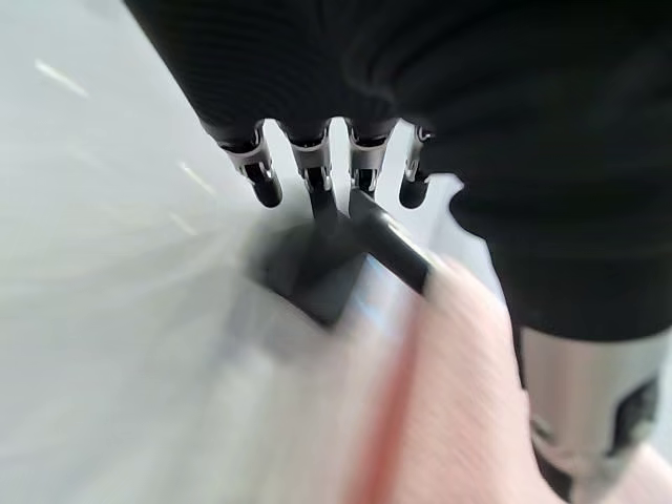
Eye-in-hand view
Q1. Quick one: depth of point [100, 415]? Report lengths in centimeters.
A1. I'd estimate 14.5 centimeters.

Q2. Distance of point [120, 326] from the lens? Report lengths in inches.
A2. Approximately 6.1 inches.

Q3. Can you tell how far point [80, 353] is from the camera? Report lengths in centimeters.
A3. 14.7 centimeters or so.

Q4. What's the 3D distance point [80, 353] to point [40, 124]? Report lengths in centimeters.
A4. My estimate is 11.2 centimeters.

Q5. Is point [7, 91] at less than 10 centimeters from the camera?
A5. No

